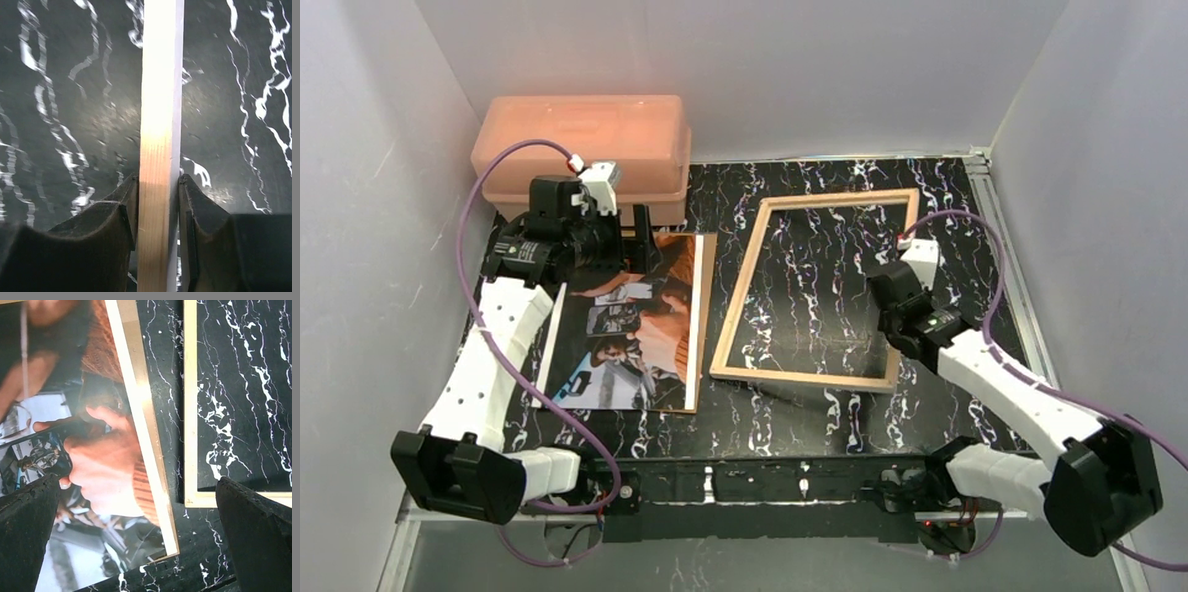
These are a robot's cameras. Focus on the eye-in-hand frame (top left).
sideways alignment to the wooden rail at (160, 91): right by 0.3 centimeters
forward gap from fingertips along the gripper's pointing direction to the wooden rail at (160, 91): 1.6 centimeters
